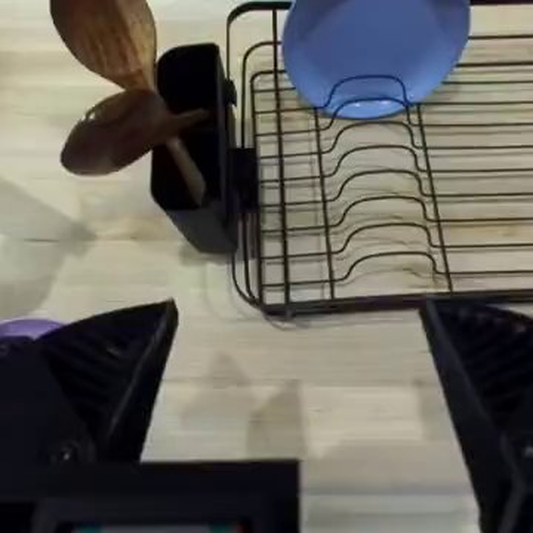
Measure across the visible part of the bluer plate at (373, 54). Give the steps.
Physical size ≈ 17.2 cm
Edge pixels: (283, 59), (458, 59)
Apparent size = 458 − 283 = 175 px
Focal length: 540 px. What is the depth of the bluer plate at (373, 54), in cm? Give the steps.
Depth = focal length × physical size / apparent size = 540 × 17.2 / 175 = 53.1 cm
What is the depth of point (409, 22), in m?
0.51
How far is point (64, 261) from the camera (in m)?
0.51
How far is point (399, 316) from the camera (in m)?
0.49
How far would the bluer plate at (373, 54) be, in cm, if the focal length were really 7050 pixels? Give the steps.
Depth = focal length × physical size / apparent size = 7050 × 17.2 / 175 = 692.9 cm
